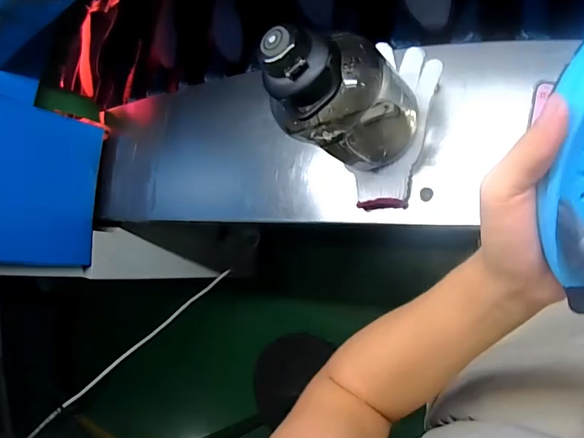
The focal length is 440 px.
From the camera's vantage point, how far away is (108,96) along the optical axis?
1007mm

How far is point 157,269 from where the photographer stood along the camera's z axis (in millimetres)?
1008

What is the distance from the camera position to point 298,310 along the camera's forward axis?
5.482 ft

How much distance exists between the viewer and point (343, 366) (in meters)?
0.310

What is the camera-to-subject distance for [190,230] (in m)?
1.090

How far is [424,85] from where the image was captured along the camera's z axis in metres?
0.516

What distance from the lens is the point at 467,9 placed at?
1.773ft

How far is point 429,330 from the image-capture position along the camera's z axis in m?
0.245

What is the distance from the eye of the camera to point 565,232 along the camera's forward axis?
16.6 centimetres

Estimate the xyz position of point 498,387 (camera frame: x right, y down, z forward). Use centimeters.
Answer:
(17.5, 15.4, 33.7)
